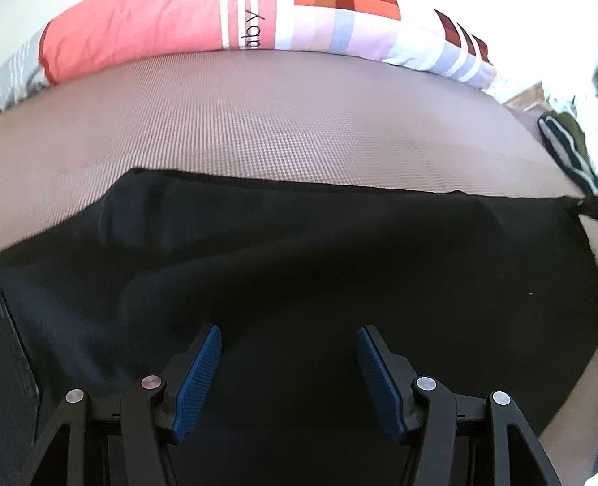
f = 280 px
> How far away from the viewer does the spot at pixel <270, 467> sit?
4 inches
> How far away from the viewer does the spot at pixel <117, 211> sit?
5 inches
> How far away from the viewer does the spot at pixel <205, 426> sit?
4 inches
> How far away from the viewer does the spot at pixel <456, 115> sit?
13 inches
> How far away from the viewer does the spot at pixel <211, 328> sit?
4 inches
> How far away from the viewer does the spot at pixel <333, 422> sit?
4 inches
